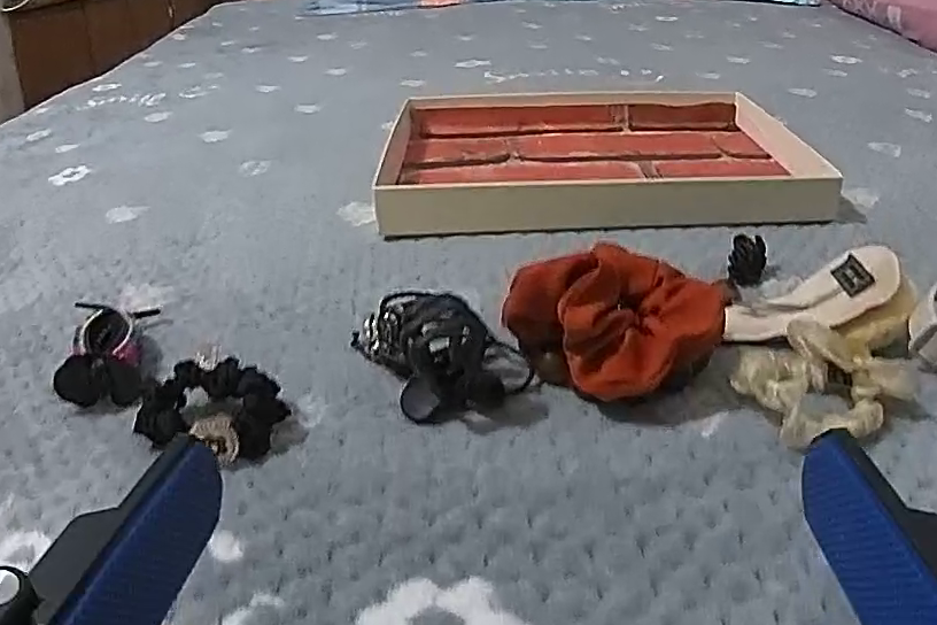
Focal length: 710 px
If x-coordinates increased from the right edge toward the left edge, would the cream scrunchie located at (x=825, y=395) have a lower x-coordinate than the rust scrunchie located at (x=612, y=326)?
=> yes
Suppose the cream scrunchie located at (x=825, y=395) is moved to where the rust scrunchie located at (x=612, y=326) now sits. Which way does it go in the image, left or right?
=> left
